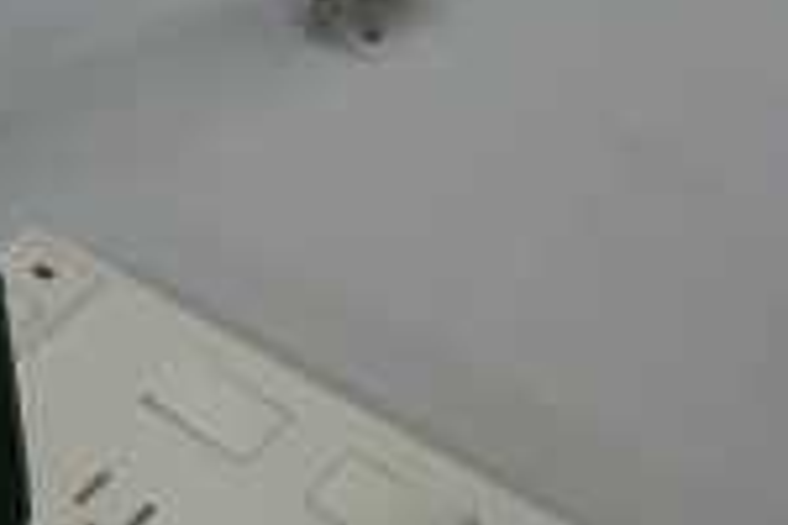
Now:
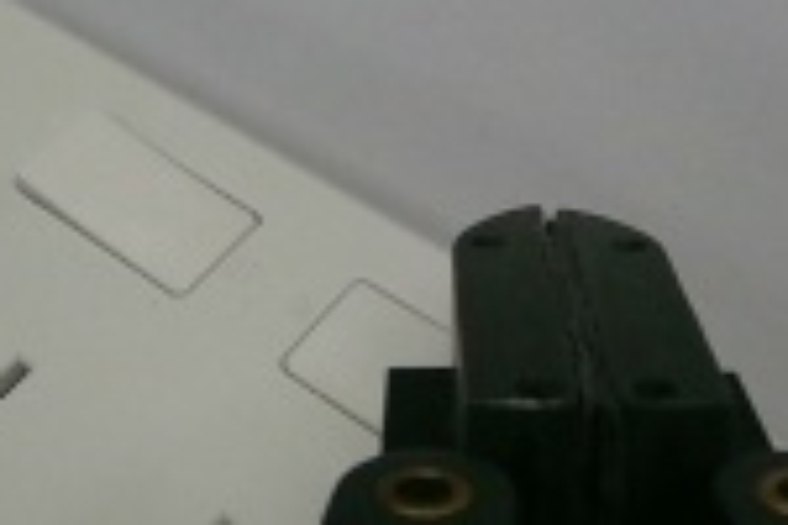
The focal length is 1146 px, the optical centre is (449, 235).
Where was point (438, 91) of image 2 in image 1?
[407, 327]
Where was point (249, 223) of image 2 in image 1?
[285, 418]
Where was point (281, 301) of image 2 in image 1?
[304, 464]
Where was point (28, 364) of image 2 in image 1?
[155, 506]
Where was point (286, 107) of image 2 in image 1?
[306, 340]
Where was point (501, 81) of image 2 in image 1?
[449, 319]
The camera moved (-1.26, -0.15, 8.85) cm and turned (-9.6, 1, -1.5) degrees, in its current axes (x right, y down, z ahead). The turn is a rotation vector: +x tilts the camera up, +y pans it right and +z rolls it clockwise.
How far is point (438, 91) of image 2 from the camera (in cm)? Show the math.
Match in image 1: (407, 327)
Lens distortion: small
Without the rotation = (407, 327) rotated by (9.6, -1, 1.5) degrees = (387, 133)
Parallax in x = 387 − 438 = -51 px
Pixels from centre = 387 − 449 = -62 px
Depth = (focal length × move right − pixels from centre × move ahead) ÷ parallax = (1146 × (-1.26) − (-62) × 8.85) ÷ (-51) = (-1443.96 − (-548.7)) ÷ (-51) = -895.26 ÷ (-51) = 17.6 cm
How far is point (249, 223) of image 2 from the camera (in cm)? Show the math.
Match in image 1: (285, 418)
Lens distortion: small
Without the rotation = (285, 418) rotated by (9.6, -1, 1.5) degrees = (264, 220)
Parallax in x = 264 − 249 = 15 px
Pixels from centre = 264 − 449 = -185 px
Depth = (focal length × move right − pixels from centre × move ahead) ÷ parallax = (1146 × (-1.26) − (-185) × 8.85) ÷ 15 = (-1443.96 − (-1637.25)) ÷ 15 = 193.29 ÷ 15 = 12.9 cm
